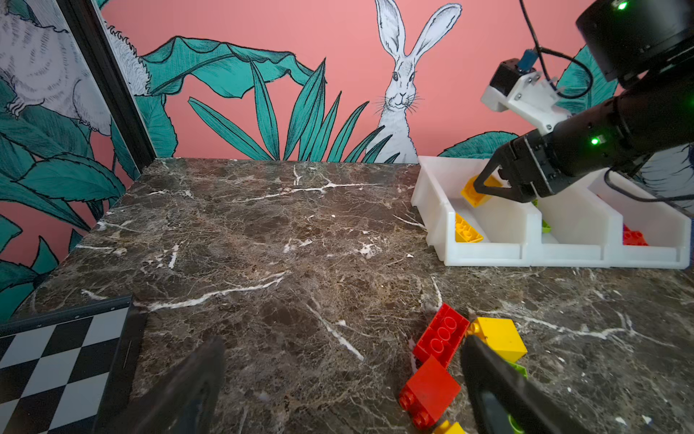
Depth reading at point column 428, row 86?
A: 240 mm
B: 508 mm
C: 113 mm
B: 508 mm
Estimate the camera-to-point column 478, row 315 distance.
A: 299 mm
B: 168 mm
A: 299 mm
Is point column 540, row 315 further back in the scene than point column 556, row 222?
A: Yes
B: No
B: No
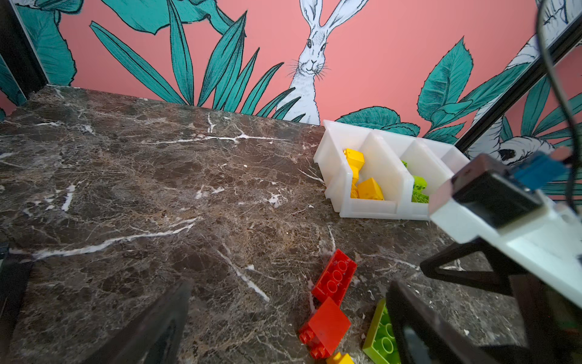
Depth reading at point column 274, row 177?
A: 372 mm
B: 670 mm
A: 372 mm
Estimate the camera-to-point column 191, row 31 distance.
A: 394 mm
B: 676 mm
A: 394 mm
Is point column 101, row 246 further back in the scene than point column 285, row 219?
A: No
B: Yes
A: No
